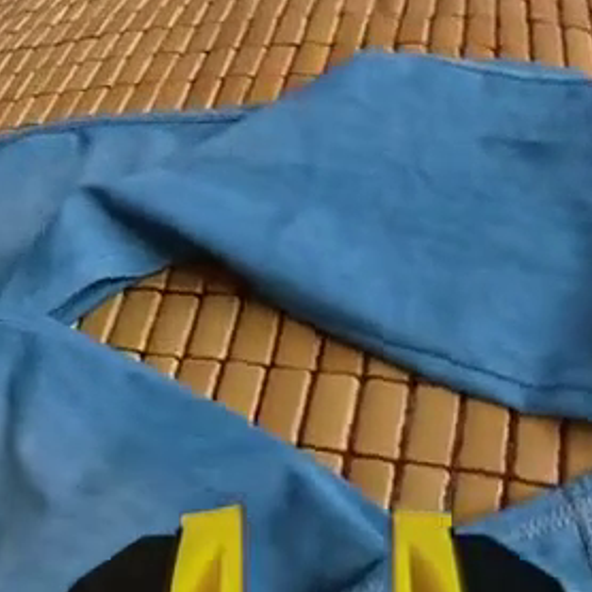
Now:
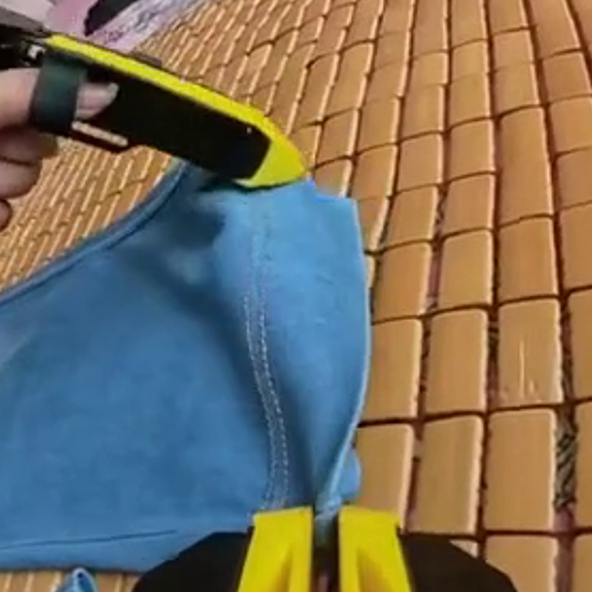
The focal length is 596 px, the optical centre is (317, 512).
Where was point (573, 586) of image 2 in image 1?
out of view
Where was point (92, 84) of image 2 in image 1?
moved
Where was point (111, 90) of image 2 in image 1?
moved
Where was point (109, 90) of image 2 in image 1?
moved
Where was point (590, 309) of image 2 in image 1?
out of view
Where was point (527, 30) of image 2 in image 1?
out of view
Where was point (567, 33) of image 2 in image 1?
out of view
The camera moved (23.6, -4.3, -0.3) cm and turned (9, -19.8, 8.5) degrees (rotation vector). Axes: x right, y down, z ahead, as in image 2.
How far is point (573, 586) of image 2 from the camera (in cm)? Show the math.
In image 1: out of view, so can't triangulate
Estimated depth ~ 15.2 cm
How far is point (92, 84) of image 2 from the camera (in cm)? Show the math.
In image 1: it moved, so can't triangulate
Estimated depth ~ 17.1 cm
